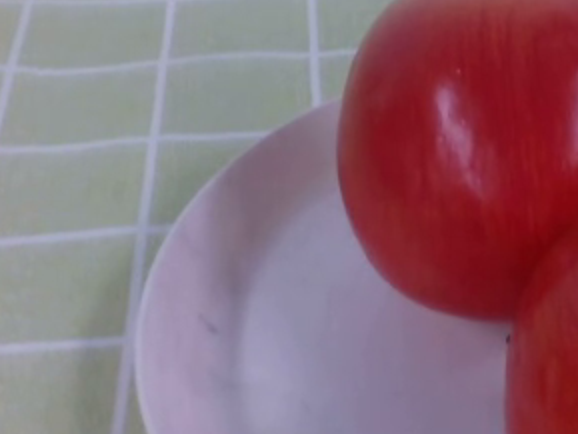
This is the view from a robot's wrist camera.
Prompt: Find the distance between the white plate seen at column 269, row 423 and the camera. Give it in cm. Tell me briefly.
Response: Roughly 27.0 cm.

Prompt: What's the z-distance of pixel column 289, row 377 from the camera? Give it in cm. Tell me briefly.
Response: It's about 28.0 cm away.

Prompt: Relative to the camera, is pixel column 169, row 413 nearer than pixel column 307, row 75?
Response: Yes.

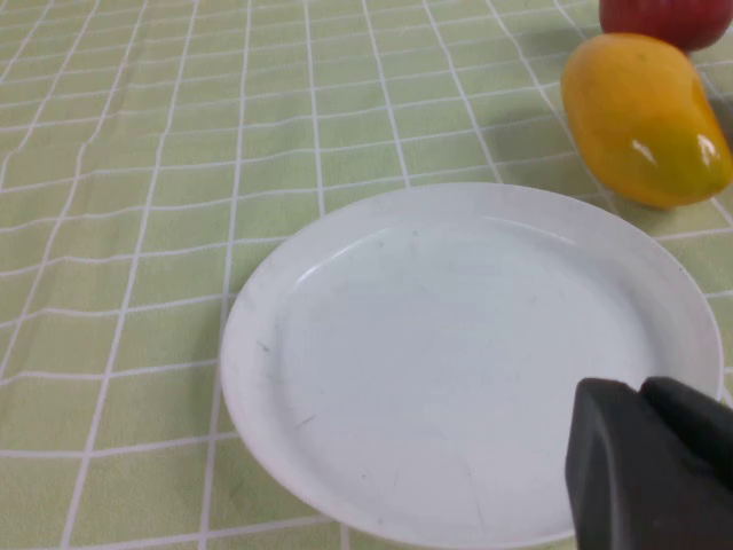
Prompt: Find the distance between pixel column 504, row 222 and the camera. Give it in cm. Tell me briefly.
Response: Roughly 32.9 cm.

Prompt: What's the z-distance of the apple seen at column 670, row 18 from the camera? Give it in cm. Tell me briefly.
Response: It's about 40.6 cm away.

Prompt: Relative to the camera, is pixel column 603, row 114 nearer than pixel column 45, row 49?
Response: Yes.

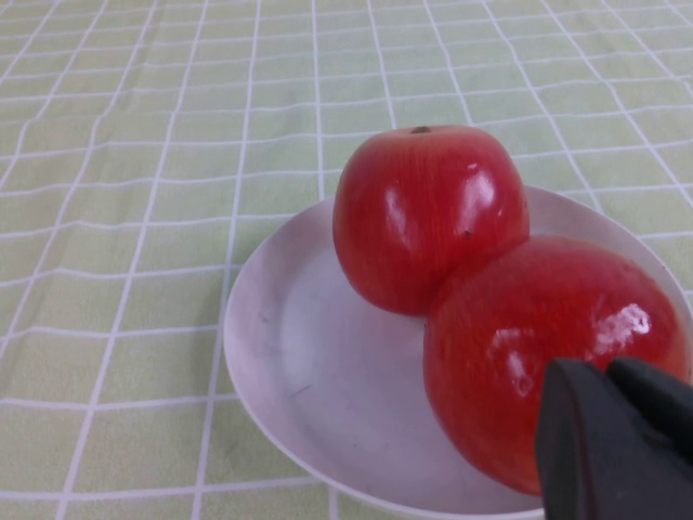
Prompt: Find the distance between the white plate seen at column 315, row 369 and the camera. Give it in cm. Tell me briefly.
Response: Roughly 27.1 cm.

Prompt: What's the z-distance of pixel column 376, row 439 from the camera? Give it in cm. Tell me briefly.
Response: It's about 24.5 cm away.

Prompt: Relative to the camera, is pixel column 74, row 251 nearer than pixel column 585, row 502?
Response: No.

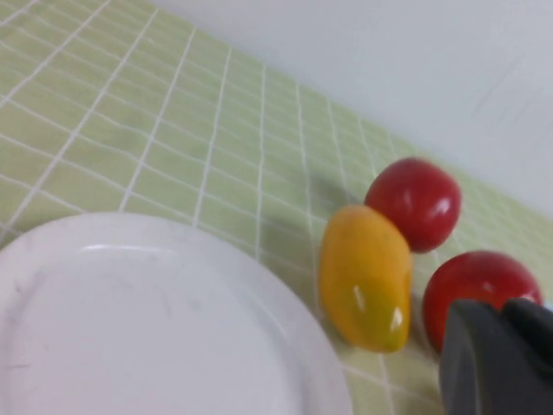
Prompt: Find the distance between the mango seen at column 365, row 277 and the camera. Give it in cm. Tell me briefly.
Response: Roughly 34.5 cm.

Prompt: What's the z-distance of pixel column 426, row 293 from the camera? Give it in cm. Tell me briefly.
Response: It's about 41.6 cm away.

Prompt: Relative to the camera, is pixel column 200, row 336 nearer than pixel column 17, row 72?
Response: Yes.

